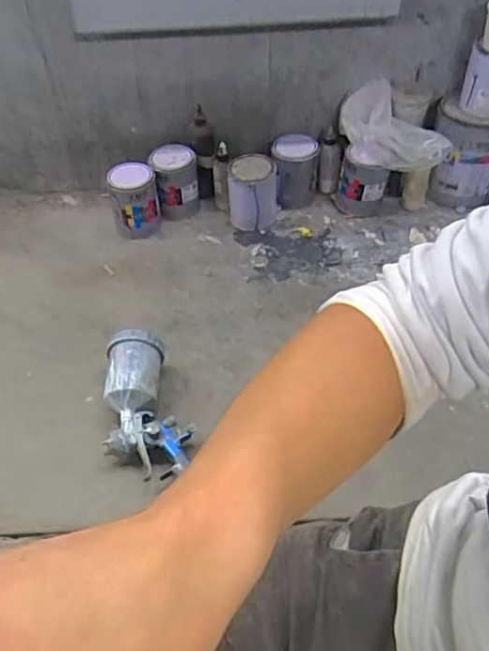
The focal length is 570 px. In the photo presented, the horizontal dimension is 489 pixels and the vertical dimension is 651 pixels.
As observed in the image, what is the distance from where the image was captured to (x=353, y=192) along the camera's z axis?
1272 mm

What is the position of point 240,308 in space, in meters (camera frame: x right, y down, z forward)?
(-0.010, -0.033, 1.127)

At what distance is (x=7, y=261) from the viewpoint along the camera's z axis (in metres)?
1.19

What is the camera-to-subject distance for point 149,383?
0.94m

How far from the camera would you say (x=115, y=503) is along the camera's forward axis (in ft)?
2.84

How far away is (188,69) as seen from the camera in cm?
120.2

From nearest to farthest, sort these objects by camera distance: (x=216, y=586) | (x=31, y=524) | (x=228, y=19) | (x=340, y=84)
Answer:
(x=216, y=586)
(x=31, y=524)
(x=228, y=19)
(x=340, y=84)

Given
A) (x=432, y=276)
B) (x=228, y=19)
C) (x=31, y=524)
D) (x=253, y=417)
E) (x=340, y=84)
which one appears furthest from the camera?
(x=340, y=84)

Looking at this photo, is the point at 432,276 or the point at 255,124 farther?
the point at 255,124

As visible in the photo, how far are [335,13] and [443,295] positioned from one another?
104.6 cm

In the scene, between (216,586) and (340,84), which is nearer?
(216,586)

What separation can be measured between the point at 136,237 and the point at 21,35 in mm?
482

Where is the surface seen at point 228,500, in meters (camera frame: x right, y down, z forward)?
(-0.006, 0.059, 0.193)

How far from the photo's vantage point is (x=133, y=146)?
136.0 centimetres

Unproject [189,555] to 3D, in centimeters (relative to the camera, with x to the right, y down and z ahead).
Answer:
(-1.7, 6.9, 17.1)

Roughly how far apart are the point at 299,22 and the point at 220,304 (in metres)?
0.59

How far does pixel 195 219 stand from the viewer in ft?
4.42

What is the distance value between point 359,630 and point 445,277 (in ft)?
0.98

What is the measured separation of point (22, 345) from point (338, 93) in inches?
33.96

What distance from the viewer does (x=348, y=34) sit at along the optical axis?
1.19 meters

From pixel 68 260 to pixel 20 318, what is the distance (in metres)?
0.19

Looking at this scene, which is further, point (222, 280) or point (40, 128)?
point (40, 128)

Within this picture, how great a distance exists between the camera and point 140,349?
3.131ft
